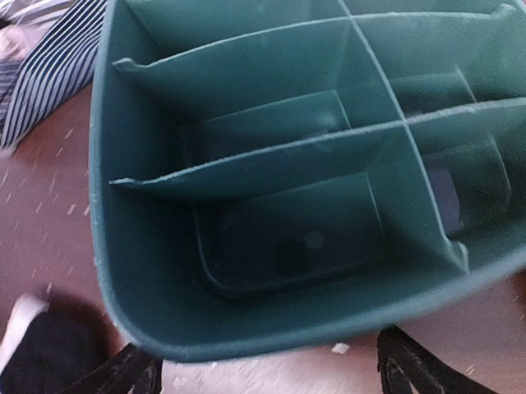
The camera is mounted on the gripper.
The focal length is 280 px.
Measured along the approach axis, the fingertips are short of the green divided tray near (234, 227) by 7.9 centimeters.
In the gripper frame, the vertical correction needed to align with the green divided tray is 0.5 centimeters up.
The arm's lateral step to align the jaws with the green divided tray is 2.0 centimeters left.
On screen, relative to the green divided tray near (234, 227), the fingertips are lower.
